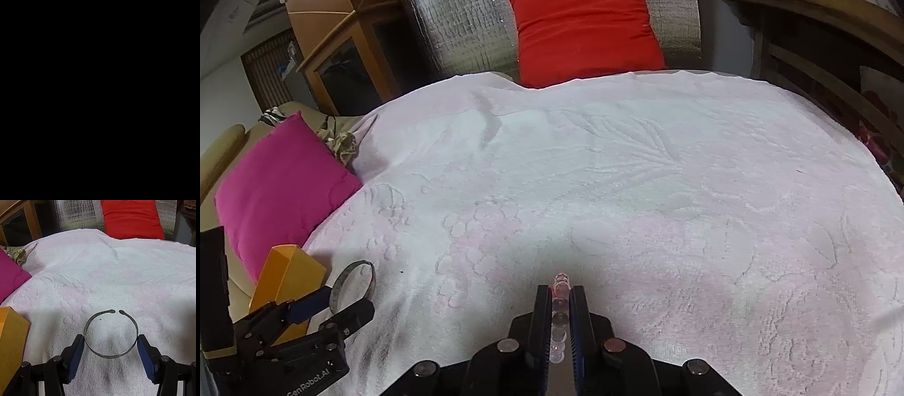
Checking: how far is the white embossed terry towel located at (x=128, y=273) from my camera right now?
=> 28.2cm
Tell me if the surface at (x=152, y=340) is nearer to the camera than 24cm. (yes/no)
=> yes
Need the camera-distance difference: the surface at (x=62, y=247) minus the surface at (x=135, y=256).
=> 10.1cm
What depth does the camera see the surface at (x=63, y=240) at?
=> 47.4cm
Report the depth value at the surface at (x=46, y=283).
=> 31.1cm
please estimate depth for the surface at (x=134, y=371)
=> 12.9cm
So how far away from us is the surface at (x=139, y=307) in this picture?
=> 20.4cm
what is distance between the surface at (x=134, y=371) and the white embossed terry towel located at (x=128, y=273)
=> 22.8cm
